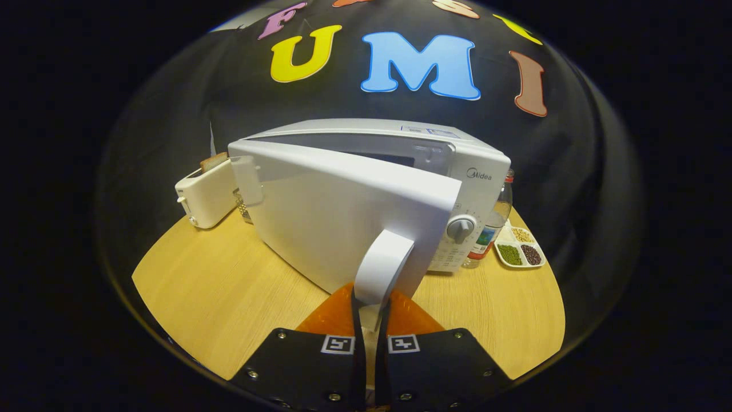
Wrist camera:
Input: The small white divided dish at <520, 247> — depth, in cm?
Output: Maybe 33.3 centimeters.
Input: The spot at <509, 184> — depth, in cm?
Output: Maybe 22.1 centimeters.
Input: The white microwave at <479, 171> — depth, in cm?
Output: Maybe 17.1 centimeters.
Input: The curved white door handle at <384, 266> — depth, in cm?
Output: Maybe 9.9 centimeters.
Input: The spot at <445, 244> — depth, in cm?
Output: Maybe 24.6 centimeters.
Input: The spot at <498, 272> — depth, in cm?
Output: Maybe 29.3 centimeters.
